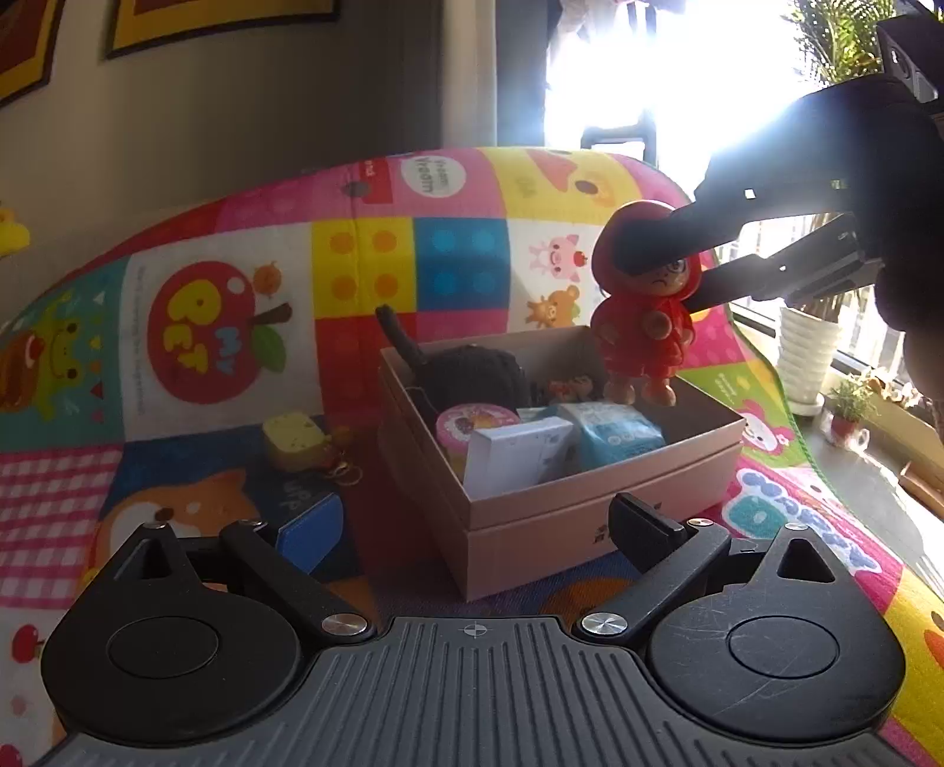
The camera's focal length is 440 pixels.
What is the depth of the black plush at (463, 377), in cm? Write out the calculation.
Actual size ≈ 10.4 cm
Edge pixels: (398, 352), (530, 404)
Size in pixels = √((530 − 398)² + (404 − 352)²) = 142 px
Distance = focal length × actual size ÷ size in pixels = 440 × 10.4 ÷ 142 = 32.2 cm
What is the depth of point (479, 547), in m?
0.19
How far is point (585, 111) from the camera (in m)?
2.39
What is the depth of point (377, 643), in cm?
5.7
